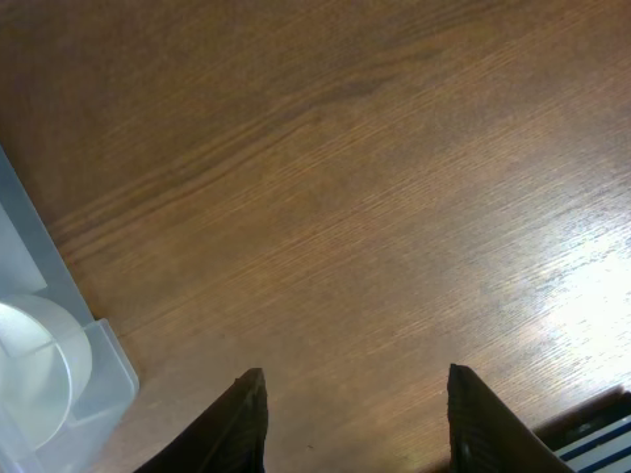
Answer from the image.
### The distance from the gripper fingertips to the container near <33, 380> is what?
I estimate 12.6 in.

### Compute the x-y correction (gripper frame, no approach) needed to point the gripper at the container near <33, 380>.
Go 9.0 in left and 6.0 in down.

